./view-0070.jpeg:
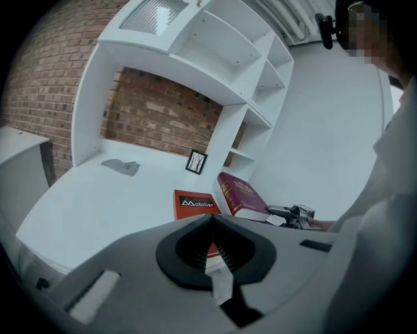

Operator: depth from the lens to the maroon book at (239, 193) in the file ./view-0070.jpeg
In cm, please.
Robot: 31.9 centimeters
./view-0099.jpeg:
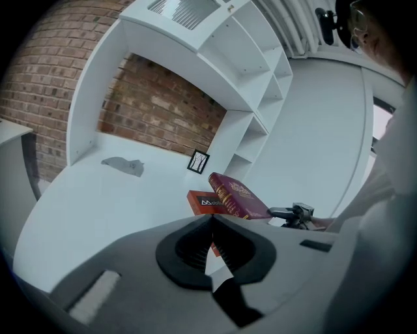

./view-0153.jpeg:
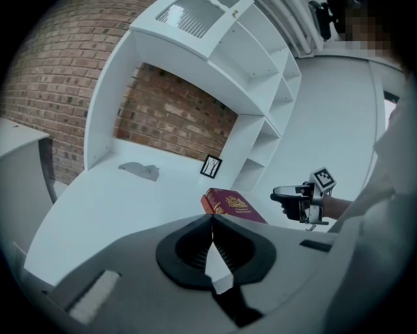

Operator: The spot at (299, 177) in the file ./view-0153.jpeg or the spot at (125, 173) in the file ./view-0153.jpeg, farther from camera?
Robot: the spot at (299, 177) in the file ./view-0153.jpeg
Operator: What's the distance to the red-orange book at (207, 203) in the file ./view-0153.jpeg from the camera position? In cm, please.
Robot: 35.5 centimeters
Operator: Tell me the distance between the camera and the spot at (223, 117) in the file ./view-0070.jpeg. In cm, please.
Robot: 59.1 centimeters
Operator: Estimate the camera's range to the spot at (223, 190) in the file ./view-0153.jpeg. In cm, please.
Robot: 40.3 centimeters
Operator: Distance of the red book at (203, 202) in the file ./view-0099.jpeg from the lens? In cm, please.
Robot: 35.4 centimeters
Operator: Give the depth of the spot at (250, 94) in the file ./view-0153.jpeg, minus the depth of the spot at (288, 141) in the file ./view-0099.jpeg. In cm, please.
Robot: -25.3 centimeters
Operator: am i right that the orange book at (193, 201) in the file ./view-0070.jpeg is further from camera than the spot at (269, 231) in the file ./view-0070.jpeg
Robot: yep
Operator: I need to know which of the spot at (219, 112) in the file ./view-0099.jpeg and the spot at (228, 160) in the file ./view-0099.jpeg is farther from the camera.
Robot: the spot at (219, 112) in the file ./view-0099.jpeg
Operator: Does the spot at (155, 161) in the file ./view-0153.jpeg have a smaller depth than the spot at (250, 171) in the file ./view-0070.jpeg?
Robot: yep
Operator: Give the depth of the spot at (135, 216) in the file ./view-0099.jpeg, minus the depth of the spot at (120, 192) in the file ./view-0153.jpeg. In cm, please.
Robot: -4.1 centimeters
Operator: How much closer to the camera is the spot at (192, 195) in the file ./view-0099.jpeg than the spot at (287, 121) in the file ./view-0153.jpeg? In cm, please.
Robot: 24.3 centimeters
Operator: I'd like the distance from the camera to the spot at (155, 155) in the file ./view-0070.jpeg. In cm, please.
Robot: 56.9 centimeters
